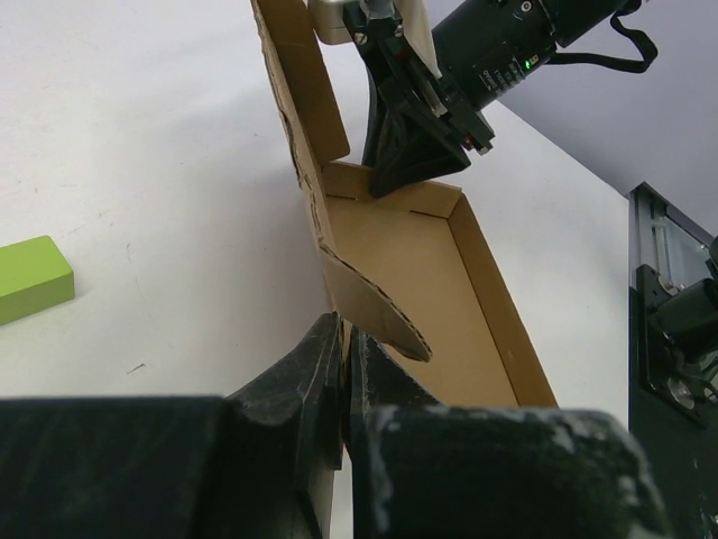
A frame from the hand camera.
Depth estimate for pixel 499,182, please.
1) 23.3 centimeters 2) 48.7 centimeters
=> 2)
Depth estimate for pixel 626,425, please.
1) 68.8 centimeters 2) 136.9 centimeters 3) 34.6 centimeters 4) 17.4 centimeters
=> 3)
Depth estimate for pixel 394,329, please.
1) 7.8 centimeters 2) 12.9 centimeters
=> 2)
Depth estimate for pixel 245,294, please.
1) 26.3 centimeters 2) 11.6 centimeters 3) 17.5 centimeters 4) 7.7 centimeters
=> 1)
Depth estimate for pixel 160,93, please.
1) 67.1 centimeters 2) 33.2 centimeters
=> 2)
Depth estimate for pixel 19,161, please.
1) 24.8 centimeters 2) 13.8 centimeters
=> 1)
